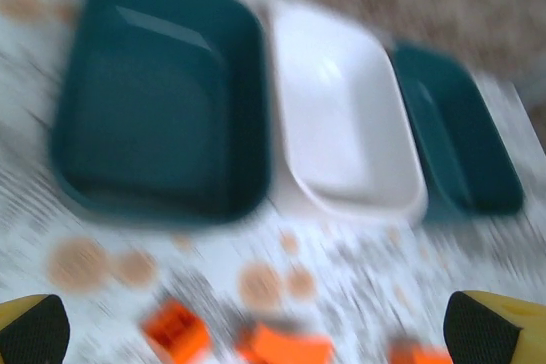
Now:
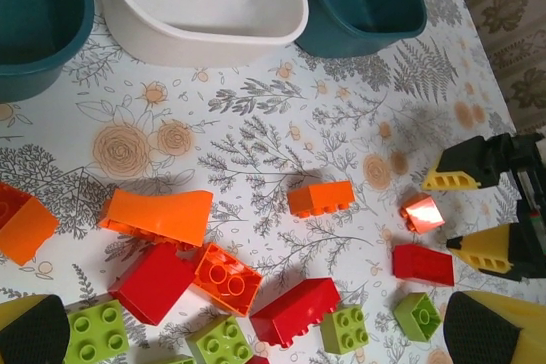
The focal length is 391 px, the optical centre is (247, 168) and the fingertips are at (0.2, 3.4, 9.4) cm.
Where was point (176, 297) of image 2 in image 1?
out of view
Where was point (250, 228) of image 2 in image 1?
out of view
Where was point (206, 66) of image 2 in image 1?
[331, 224]
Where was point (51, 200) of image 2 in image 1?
[206, 324]
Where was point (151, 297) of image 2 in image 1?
out of view
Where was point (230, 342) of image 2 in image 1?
out of view
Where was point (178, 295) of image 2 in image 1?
out of view
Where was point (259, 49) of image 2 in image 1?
[375, 215]
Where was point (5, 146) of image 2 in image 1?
[181, 273]
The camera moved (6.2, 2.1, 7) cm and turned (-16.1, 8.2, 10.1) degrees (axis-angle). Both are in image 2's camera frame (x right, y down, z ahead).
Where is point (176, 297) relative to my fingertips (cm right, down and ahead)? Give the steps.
Match in image 1: out of view, so can't triangulate
Depth by eye ~ 23.7 cm
Right of the camera = (x - centre x) * depth / focal length = (176 - 247) * 23.7 / 391 = -4.3 cm
Down from the camera = (y - centre y) * depth / focal length = (297 - 168) * 23.7 / 391 = 7.8 cm
Offset = (right, down, depth) - fingertips = (-4.3, 7.8, 23.7) - (0.2, 3.4, 9.4) = (-4.5, 4.4, 14.3) cm
Would closing now pinch that exact spot? no
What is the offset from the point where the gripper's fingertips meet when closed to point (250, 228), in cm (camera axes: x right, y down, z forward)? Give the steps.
Match in image 1: out of view, so can't triangulate
Depth by eye ~ 31.3 cm
Right of the camera = (x - centre x) * depth / focal length = (250 - 247) * 31.3 / 391 = 0.2 cm
Down from the camera = (y - centre y) * depth / focal length = (228 - 168) * 31.3 / 391 = 4.8 cm
Offset = (right, down, depth) - fingertips = (0.2, 4.8, 31.3) - (0.2, 3.4, 9.4) = (0.0, 1.4, 21.9) cm
Would closing now pinch that exact spot? no
